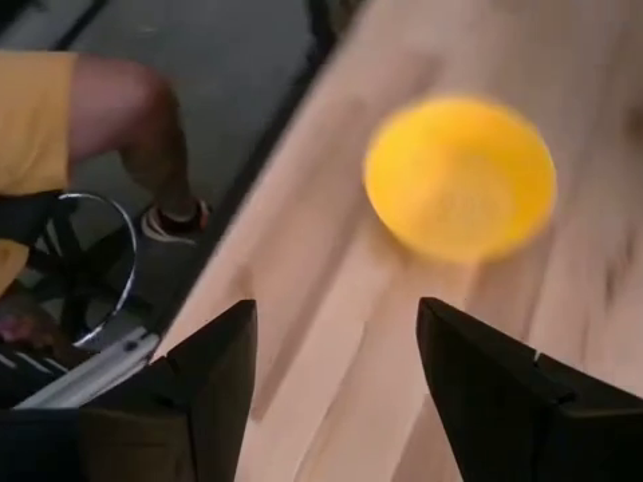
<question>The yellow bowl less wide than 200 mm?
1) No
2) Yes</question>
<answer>2)</answer>
